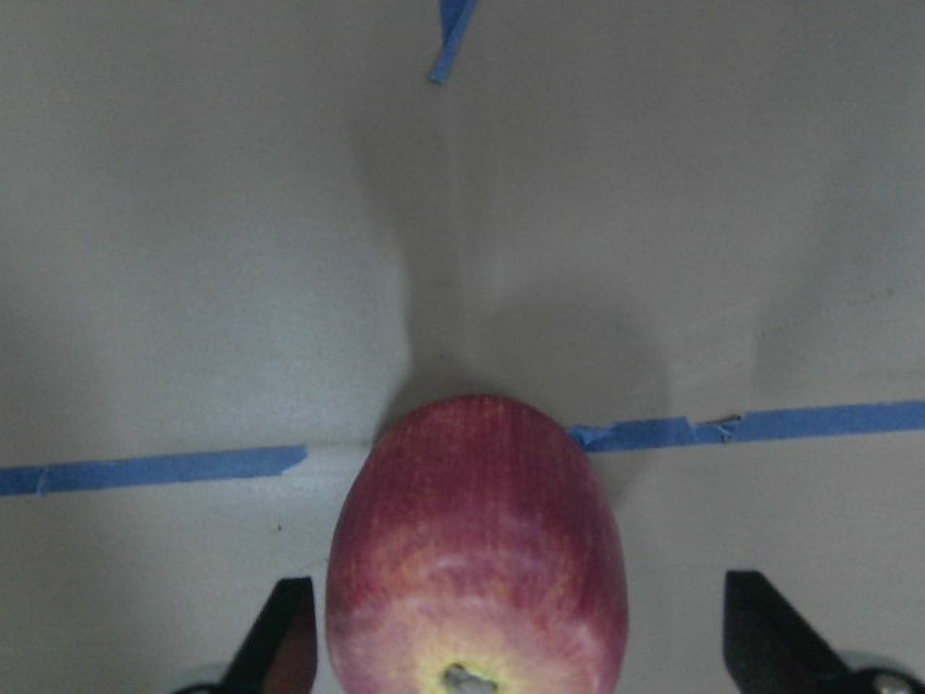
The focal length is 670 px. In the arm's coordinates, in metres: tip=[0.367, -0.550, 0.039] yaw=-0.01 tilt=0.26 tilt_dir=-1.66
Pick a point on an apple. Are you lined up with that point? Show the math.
Apple: at (477, 581)
Spot straight below the gripper: (515, 590)
Offset right in the image ≈ -0.008 m
Offset up in the image ≈ 0.019 m
Image right, in the arm's axes = (cos(yaw), sin(yaw)) = (cos(-0.01), sin(-0.01)) = (1.000, -0.010)
Image up, in the arm's axes = (-sin(yaw), cos(yaw)) = (0.010, 1.000)
Move = offset right · image right + offset up · image up = -0.008 · (1.000, -0.010) + 0.019 · (0.010, 1.000) = (-0.008, 0.019) m
Goal = tip + move = (0.367, -0.550) + (-0.008, 0.019) = (0.359, -0.531) m
Distance to move = √((-0.008)² + 0.019²) = 0.021 m
Lined up (within 0.02 m)? 0.021 ≥ 0.02, so no
